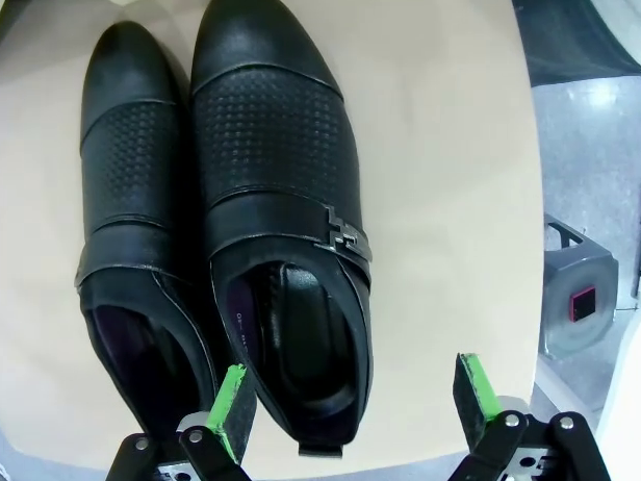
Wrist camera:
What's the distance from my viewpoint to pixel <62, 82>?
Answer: about 8.9 inches
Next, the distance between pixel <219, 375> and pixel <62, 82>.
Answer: about 9.6 inches
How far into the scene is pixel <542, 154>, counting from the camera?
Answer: about 42.9 inches
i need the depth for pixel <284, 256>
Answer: about 5.9 inches
